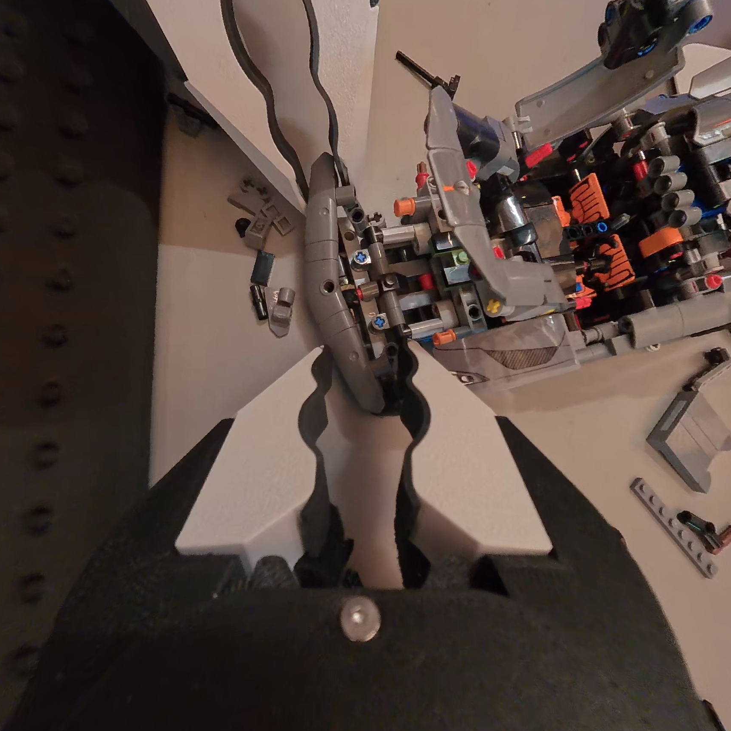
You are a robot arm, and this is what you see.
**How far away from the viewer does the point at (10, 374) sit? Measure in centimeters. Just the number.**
12.2

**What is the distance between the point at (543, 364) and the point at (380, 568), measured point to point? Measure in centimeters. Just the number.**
11.4

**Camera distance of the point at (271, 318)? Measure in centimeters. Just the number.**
16.4

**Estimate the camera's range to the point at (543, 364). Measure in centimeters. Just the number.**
13.4

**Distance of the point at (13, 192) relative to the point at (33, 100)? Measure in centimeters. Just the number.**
4.1

